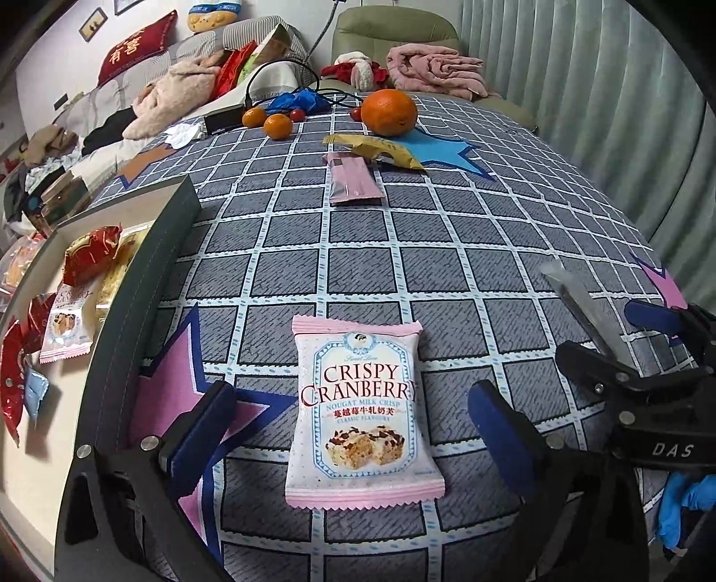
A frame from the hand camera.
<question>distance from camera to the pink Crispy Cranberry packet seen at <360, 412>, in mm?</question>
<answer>89 mm</answer>
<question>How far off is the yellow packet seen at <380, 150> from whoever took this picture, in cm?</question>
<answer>20.7 cm</answer>
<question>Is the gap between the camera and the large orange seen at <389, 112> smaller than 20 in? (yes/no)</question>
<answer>yes</answer>
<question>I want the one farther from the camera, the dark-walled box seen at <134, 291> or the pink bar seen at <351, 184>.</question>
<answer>the pink bar</answer>
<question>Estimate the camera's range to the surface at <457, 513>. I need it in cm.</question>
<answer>7.7 cm</answer>
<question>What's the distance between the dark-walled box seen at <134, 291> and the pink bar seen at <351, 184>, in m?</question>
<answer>0.159 m</answer>
